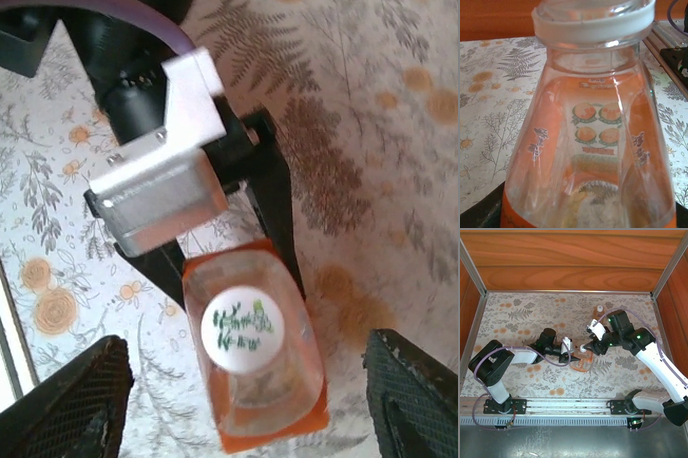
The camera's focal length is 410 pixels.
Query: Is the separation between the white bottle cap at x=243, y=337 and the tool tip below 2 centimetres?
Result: No
